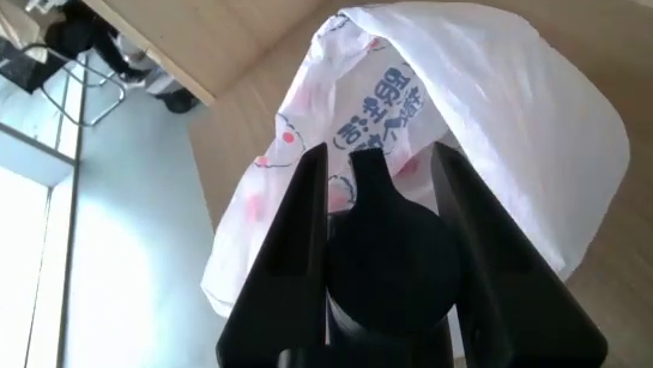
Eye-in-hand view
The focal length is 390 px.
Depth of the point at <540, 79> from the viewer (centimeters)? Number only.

23.7

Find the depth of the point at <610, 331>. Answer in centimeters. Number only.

23.4

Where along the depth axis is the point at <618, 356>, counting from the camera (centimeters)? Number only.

22.6

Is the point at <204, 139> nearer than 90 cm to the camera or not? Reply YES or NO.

YES

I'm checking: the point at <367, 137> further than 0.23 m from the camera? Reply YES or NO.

YES

